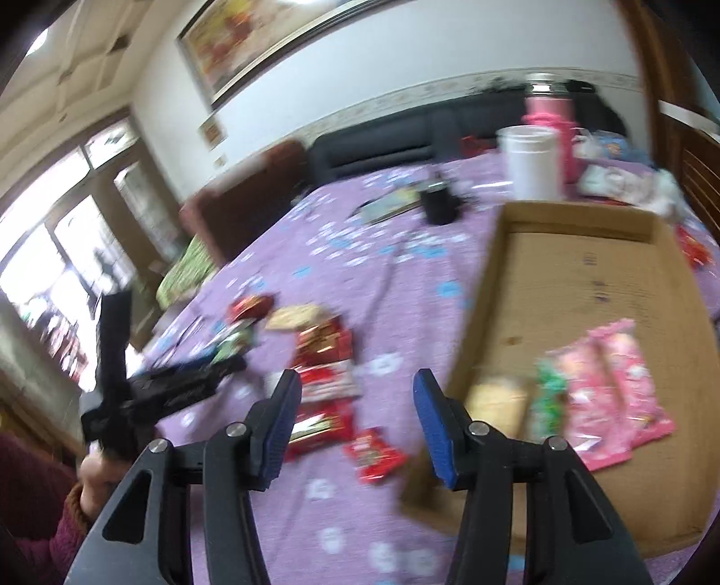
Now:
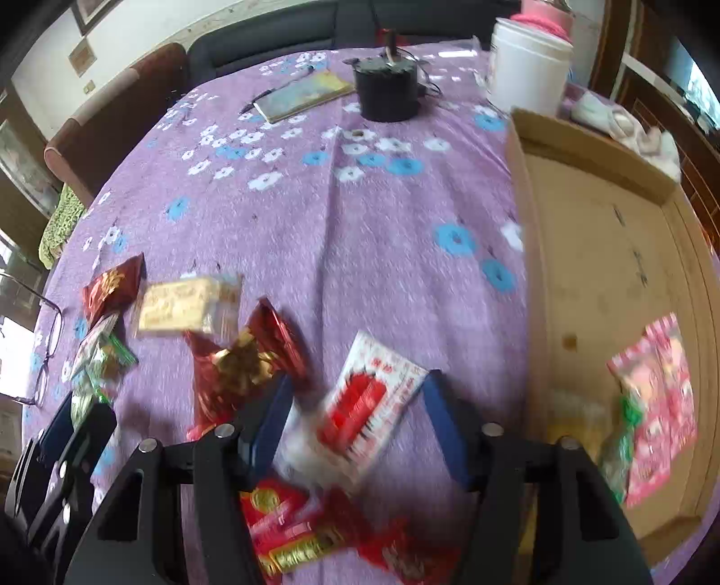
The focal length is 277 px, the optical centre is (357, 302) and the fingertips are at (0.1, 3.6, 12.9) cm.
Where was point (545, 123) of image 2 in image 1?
[527, 207]
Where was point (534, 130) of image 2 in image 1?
[519, 214]
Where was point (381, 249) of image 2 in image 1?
[407, 295]
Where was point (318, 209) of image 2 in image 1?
[380, 276]
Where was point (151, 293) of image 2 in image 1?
[278, 312]
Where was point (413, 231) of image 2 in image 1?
[426, 287]
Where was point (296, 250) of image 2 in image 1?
[364, 296]
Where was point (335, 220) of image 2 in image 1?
[389, 282]
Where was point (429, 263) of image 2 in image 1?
[431, 301]
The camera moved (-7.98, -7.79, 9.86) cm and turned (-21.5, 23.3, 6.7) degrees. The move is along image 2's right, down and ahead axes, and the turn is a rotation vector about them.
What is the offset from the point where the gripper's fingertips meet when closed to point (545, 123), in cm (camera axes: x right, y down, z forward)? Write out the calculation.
Same point in image 1: (527, 207)
Lens distortion: too large to triangulate
Estimated depth ~ 13.8 cm
Right of the camera ~ 14.0 cm
Down from the camera ~ -13.4 cm
Offset = (right, down, depth) - fingertips = (14.0, -13.4, 13.8) - (0.1, 3.6, 12.9) = (13.9, -17.0, 0.9) cm
Between the fingers? no
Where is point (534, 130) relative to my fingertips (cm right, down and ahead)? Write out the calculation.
Same point in image 1: (519, 214)
Lens distortion: too large to triangulate
Estimated depth ~ 14.8 cm
Right of the camera ~ 13.5 cm
Down from the camera ~ -13.2 cm
Offset = (right, down, depth) - fingertips = (13.5, -13.2, 14.8) - (0.1, 3.6, 12.9) = (13.4, -16.8, 1.9) cm
Between the fingers? no
